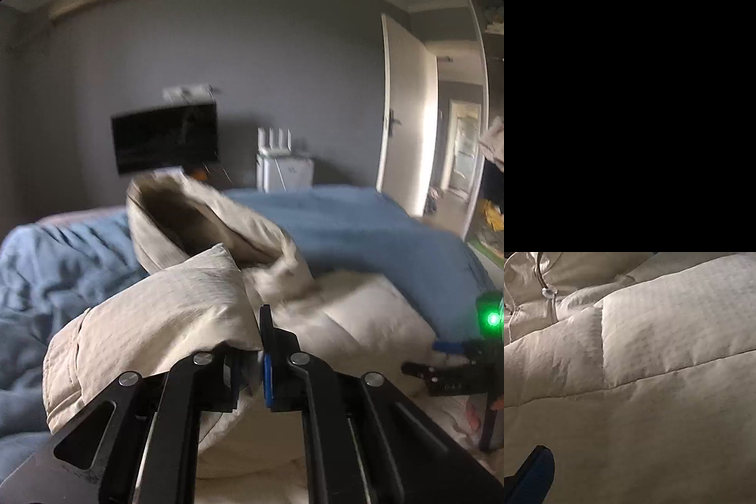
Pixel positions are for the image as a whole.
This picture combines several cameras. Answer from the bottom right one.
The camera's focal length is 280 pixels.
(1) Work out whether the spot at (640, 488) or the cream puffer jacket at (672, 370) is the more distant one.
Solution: the cream puffer jacket at (672, 370)
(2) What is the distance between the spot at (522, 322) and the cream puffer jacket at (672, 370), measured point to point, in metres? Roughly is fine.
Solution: around 0.23 m
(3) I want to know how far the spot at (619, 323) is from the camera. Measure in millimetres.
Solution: around 207 mm
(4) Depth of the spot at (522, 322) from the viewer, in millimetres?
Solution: around 320 mm
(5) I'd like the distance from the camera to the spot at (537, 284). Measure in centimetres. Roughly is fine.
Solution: around 31 cm
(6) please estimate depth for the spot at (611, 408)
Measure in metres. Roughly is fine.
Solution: around 0.17 m
